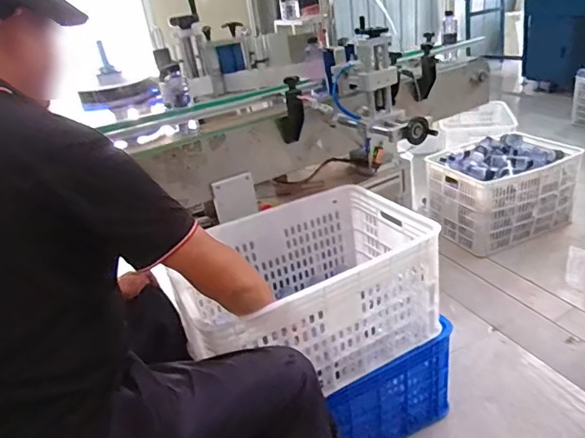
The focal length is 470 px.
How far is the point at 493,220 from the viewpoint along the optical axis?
2003mm

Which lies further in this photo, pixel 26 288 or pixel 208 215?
pixel 208 215

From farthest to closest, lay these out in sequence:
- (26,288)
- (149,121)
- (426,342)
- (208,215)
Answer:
(208,215) > (149,121) > (426,342) > (26,288)

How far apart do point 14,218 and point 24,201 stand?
1.35 inches

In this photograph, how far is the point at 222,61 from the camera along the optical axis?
5.147 ft

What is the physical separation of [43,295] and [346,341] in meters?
0.63

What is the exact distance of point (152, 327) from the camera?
1.26m

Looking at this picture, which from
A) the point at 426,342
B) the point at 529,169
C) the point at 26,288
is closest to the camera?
the point at 26,288

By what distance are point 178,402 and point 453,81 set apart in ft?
5.06

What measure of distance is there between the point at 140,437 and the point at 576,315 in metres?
1.53

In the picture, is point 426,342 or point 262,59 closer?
point 426,342

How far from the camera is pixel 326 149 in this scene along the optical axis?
153.0cm

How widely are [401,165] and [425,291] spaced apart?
657 millimetres

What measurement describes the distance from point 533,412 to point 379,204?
0.78 metres

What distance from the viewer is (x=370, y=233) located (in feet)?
4.68

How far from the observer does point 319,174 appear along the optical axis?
1722 millimetres

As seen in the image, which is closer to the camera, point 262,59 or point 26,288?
point 26,288

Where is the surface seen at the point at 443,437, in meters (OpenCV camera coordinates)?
(0.429, 0.618, 1.307)

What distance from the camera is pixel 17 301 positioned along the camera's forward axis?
0.71 m

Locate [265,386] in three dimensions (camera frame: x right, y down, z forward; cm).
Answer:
(-4.5, 29.3, 83.0)

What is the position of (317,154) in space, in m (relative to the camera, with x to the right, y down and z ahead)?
(0.083, -0.209, 1.516)

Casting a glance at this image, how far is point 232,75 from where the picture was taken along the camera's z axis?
1583 mm

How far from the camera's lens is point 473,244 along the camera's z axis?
208.8 centimetres
